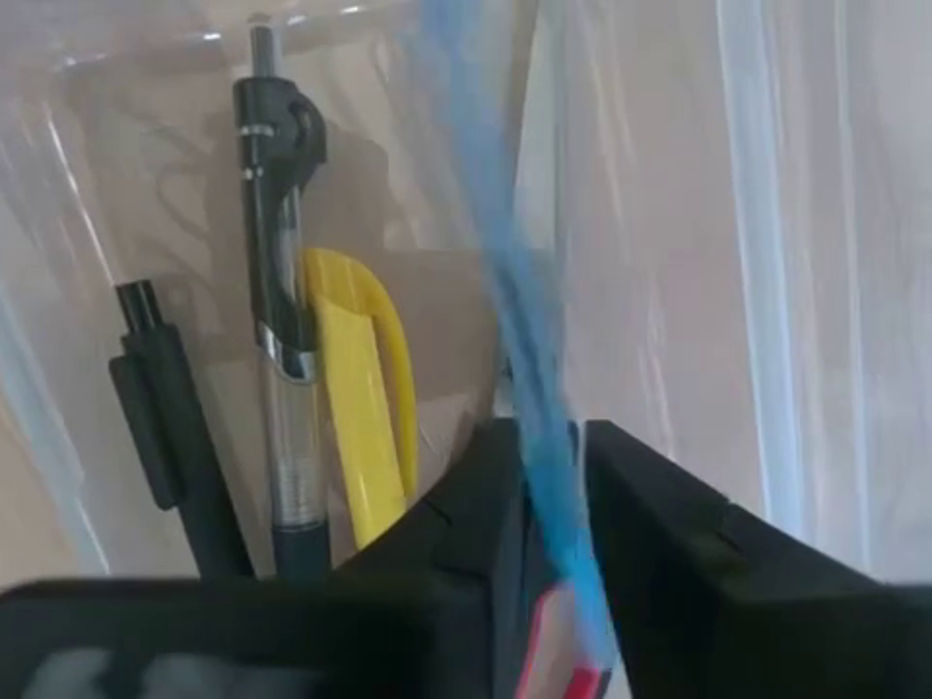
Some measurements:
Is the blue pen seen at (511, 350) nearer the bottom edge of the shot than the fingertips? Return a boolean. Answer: False
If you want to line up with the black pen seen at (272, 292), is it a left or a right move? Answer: Left
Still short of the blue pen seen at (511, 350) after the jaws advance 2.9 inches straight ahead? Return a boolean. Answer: False
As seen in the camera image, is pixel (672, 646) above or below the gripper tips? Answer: Below
